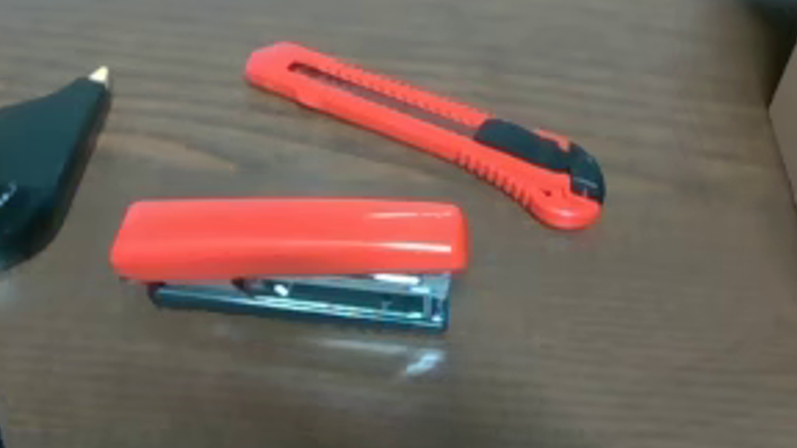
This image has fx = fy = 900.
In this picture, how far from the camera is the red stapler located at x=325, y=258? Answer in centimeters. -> Approximately 25.5 cm.
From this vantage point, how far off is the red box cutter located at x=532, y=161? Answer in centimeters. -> Roughly 31.9 cm from the viewpoint.
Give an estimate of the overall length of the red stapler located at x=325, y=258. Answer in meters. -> Around 0.100 m long.
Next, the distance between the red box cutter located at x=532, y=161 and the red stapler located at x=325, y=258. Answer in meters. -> Approximately 0.096 m.
